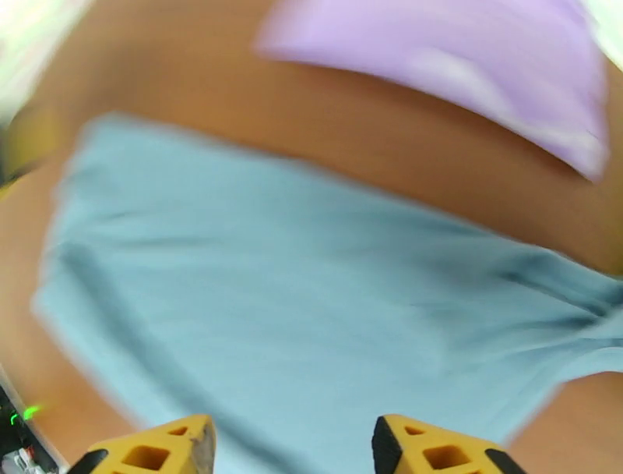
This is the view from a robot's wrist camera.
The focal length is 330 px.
(1) I'd like the distance from the camera to the surface at (49, 297).
A: 17 cm B: 25 cm C: 54 cm D: 37 cm
Solution: B
(2) What's the spatial distance between the surface at (172, 289) and the surface at (385, 60)?
A: 44 cm B: 21 cm
Solution: B
(3) How far is the surface at (385, 60) from me, looking through this camera?
A: 17 cm B: 27 cm C: 11 cm
Solution: A
(4) How far does the surface at (286, 387) sit from the surface at (49, 297)?
A: 4 cm B: 7 cm C: 26 cm D: 13 cm
Solution: C
(5) Am I right that the surface at (172, 289) is closer to the camera than the surface at (428, 317), or not?
A: Yes B: No
Solution: B
(6) The surface at (162, 432) vs the surface at (286, 387), which is nearer the lens?
A: the surface at (286, 387) B: the surface at (162, 432)
Solution: B
